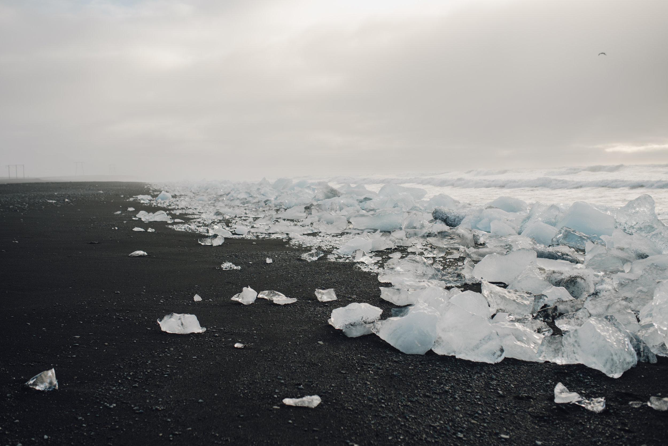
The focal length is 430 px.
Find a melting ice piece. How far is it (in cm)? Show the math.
Location: (354, 318)
Edges: (328, 322), (382, 312)
Apparent size = sqrt((382 - 328)**2 + (322 - 312)**2) = 55 px
True size ~ 49.5 cm
Distance from the camera = focal length * true size / apparent size = 430 * 49.5 / 55 = 387.0 cm
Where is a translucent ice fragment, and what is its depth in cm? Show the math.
Location: (411, 330)
Edges: (381, 338), (437, 321)
Apparent size = sqrt((437 - 381)**2 + (338 - 321)**2) = 59 px
True size ~ 49.2 cm
Distance from the camera = focal length * true size / apparent size = 430 * 49.2 / 59 = 358.6 cm
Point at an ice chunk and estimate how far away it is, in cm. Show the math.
Location: (468, 336)
Edges: (438, 322), (503, 354)
Apparent size = sqrt((503 - 438)**2 + (354 - 322)**2) = 72 px
True size ~ 58.9 cm
Distance from the camera = focal length * true size / apparent size = 430 * 58.9 / 72 = 351.8 cm
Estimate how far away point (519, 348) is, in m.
3.477
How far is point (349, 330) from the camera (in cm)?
376.3
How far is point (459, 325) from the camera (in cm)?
362.5
